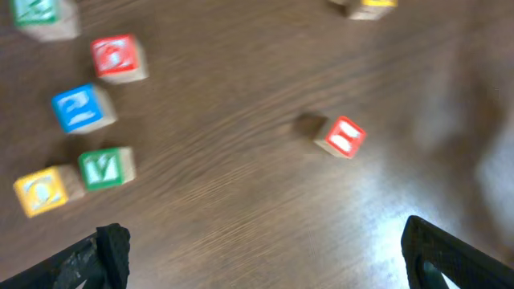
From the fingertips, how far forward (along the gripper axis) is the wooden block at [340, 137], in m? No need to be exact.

approx. 0.15 m

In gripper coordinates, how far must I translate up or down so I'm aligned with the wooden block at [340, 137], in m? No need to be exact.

down by 0.03 m

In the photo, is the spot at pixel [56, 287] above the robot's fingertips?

no

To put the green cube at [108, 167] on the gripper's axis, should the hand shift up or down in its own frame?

down

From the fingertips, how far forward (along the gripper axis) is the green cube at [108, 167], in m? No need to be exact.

approx. 0.11 m

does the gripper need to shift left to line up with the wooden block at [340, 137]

no

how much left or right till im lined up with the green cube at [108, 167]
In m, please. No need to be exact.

left by 0.12 m

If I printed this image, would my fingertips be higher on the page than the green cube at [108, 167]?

no

